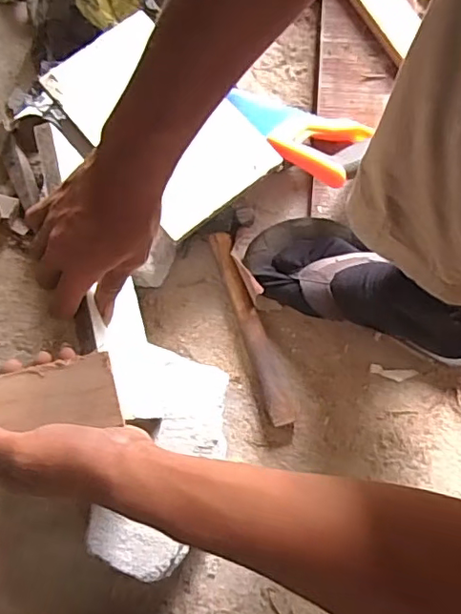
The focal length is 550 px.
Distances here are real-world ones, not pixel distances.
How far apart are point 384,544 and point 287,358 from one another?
0.343 meters

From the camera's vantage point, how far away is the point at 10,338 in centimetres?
60.3

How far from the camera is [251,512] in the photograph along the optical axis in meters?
0.315

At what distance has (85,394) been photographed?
1.220 ft

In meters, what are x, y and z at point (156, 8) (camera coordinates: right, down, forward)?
(-0.096, -0.385, 0.684)

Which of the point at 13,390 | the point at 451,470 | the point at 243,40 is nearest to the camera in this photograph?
the point at 243,40

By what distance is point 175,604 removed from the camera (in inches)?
22.15

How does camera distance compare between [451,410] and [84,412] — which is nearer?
[84,412]

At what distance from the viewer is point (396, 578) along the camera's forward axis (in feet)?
0.923

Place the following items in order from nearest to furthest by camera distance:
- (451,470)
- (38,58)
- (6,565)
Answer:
(6,565)
(451,470)
(38,58)

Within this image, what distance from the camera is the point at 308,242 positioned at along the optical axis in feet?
2.043

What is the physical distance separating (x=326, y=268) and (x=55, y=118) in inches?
14.35

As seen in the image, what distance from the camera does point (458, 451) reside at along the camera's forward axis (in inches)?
24.55

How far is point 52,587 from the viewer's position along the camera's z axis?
54.8 centimetres

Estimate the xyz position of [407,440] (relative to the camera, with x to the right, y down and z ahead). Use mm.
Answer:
(187, 142, 621)

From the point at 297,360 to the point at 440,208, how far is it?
276mm

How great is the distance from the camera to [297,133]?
2.056 feet

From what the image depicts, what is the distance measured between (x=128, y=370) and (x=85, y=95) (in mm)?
308

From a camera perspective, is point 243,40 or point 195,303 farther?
point 195,303

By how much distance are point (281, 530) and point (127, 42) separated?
538mm

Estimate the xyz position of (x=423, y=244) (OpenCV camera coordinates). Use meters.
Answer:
(0.143, -0.048, 0.429)

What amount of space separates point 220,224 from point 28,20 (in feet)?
1.263

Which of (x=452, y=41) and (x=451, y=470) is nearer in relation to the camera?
(x=452, y=41)
